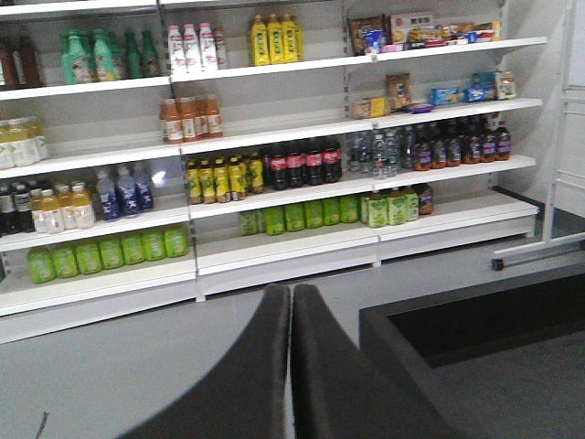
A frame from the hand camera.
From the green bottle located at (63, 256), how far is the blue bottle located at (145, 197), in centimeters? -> 43.9
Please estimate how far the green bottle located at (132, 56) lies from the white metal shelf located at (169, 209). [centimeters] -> 69.3
